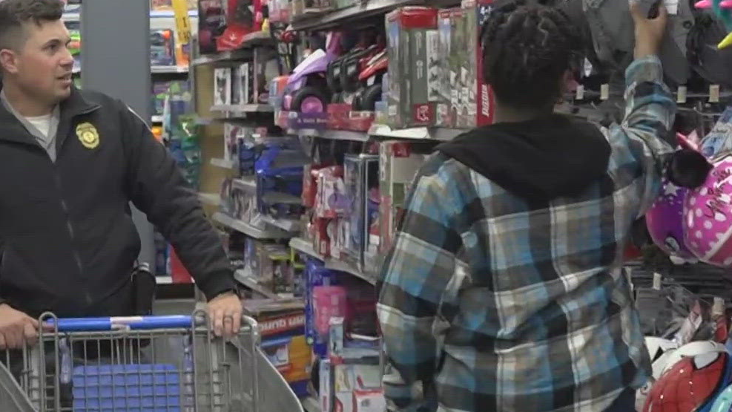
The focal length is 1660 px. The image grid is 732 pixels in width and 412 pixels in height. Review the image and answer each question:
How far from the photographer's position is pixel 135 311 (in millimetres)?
3823

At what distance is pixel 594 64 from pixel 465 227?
5.12 ft

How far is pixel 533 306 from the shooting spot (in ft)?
9.26

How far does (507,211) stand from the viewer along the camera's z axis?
2.81 metres

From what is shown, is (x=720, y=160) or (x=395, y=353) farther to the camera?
(x=720, y=160)

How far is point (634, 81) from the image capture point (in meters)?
3.15

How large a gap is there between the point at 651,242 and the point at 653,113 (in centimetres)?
137

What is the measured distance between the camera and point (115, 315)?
3.82 meters

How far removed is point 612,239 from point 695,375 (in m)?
1.14

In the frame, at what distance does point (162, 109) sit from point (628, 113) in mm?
9577

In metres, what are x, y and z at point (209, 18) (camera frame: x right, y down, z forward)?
(-0.97, -1.16, 10.29)

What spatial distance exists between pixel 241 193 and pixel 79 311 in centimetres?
562

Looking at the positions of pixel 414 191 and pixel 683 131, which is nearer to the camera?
pixel 414 191

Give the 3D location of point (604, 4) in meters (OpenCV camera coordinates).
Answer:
(0.55, -0.47, 3.87)

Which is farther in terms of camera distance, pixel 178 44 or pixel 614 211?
pixel 178 44

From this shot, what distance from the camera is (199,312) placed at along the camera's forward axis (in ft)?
11.3

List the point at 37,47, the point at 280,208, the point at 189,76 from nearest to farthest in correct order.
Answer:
the point at 37,47
the point at 280,208
the point at 189,76

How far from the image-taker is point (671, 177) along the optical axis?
11.5ft

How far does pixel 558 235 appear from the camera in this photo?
284 cm

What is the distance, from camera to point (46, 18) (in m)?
3.74

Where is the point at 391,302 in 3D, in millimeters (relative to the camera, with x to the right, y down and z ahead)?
(44, 165, 2850)

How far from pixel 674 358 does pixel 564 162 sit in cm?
140

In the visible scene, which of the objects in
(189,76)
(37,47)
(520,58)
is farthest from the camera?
(189,76)
